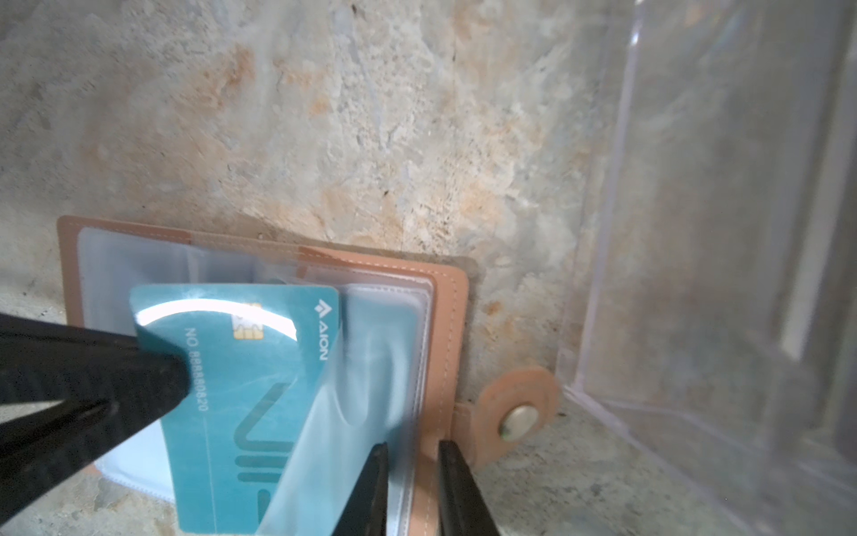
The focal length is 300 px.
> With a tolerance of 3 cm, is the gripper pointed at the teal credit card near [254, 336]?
no
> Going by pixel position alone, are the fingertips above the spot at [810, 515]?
yes
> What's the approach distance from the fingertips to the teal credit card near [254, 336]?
roughly 0.6 in
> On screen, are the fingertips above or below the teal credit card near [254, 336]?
below
